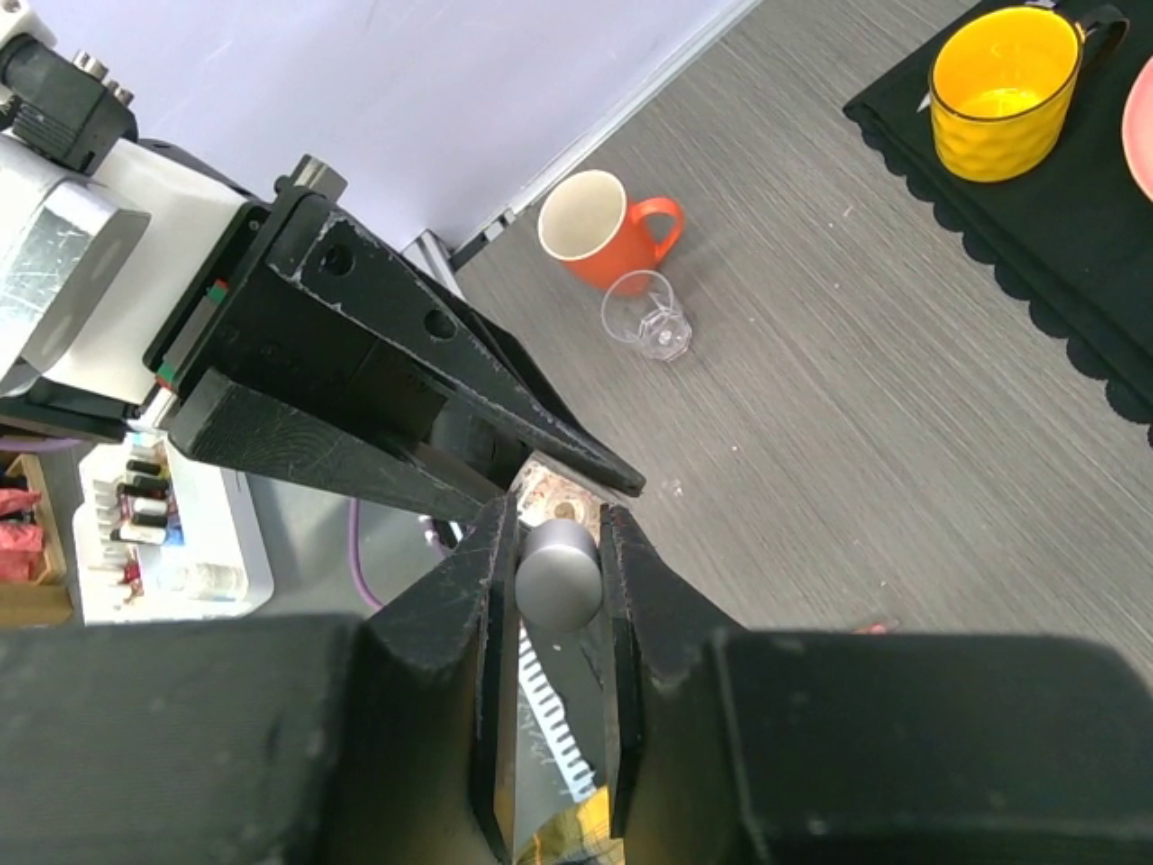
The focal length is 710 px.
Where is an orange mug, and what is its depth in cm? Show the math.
Position in the image: (590, 229)
Opposite edges: (543, 205), (663, 255)
Size in the image = √((663 - 543)² + (255 - 205)²) = 130 px
Actual size ≈ 11.5 cm
Depth = focal length × actual size / size in the image = 710 × 11.5 / 130 = 62.8 cm
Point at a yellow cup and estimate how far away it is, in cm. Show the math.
Position in the image: (1002, 80)
Opposite edges: (951, 38), (1066, 111)
Size in the image = √((1066 - 951)² + (111 - 38)²) = 136 px
Actual size ≈ 9.2 cm
Depth = focal length × actual size / size in the image = 710 × 9.2 / 136 = 48.0 cm
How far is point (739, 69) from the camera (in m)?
0.668
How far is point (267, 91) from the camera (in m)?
0.607
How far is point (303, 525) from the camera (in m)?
0.787
